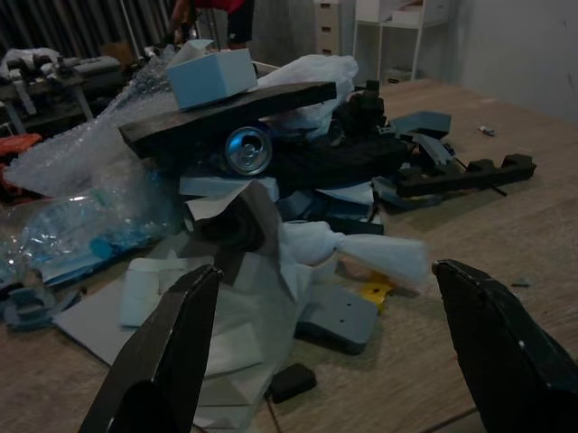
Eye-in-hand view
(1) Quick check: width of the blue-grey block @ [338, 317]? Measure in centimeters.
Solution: Maybe 5.5 cm.
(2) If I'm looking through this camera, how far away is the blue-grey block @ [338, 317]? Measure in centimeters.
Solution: 30.2 cm from the camera.
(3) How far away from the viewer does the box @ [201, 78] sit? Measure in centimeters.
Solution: Estimated at 42.1 cm.
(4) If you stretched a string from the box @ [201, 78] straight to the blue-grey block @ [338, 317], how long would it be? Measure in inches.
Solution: About 11.8 in, straight-line.
